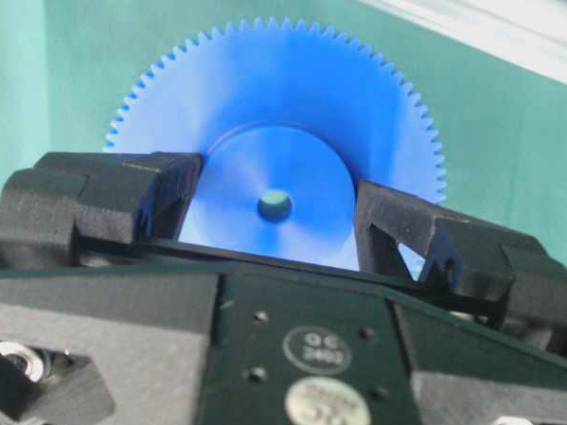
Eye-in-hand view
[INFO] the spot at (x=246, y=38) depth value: 6.9 inches
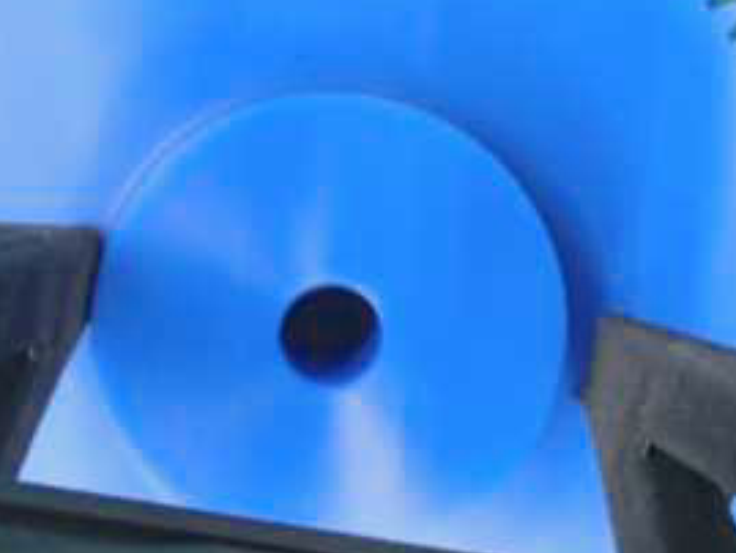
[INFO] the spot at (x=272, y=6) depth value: 8.0 inches
